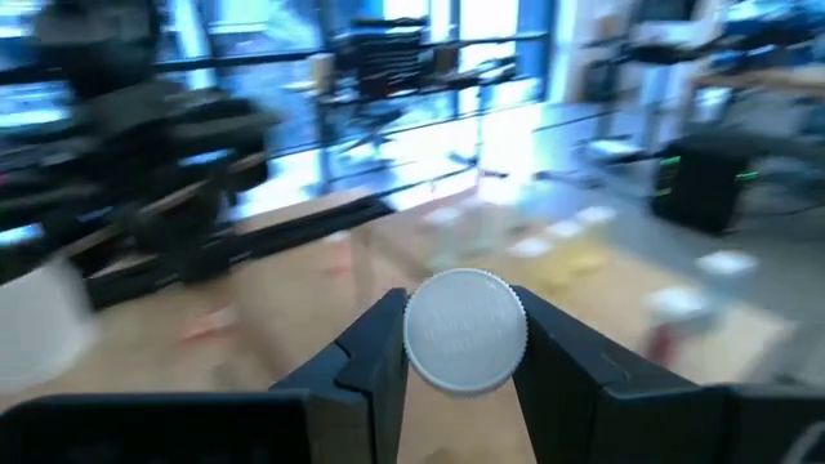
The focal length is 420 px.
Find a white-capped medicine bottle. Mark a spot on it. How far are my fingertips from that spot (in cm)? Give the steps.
Where the fingertips would meet: pixel (460, 303), depth: about 10.9 cm
White-capped medicine bottle: pixel (465, 330), depth: about 8.5 cm
Ahead = object depth - fingertip depth = 8.5 - 10.9 = -2.4 cm
Right of the fingertips: about -0.1 cm
Down from the fingertips: about 0.1 cm
Distance = sqrt(ahead^2 + right^2 + down^2) = sqrt((-2.4)^2 + (-0.1)^2 + 0.1^2) = 2.4 cm
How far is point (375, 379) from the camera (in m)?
0.063
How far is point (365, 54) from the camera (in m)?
2.301
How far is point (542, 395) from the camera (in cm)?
7.9
